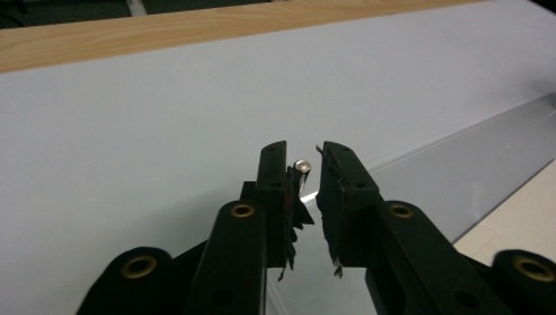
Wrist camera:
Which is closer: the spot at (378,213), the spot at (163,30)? That would be the spot at (378,213).
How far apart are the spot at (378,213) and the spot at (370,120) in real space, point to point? Roughly 159 mm in a straight line.
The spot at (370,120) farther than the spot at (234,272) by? Close to 164 mm.
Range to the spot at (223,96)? It's about 208 mm away.
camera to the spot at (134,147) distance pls It's 170 mm away.
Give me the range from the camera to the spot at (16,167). I'd say 151 mm.
